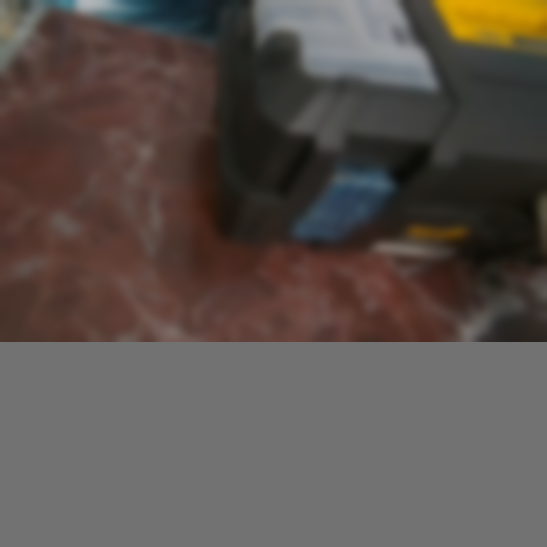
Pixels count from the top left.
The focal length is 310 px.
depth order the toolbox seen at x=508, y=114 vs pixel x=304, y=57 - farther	The toolbox seen at x=508, y=114
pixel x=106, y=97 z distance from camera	34.5cm
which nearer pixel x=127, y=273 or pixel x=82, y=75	Pixel x=127, y=273
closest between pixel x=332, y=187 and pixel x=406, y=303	Pixel x=332, y=187
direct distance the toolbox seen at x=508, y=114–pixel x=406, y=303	19.7cm
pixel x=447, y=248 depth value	34.7cm
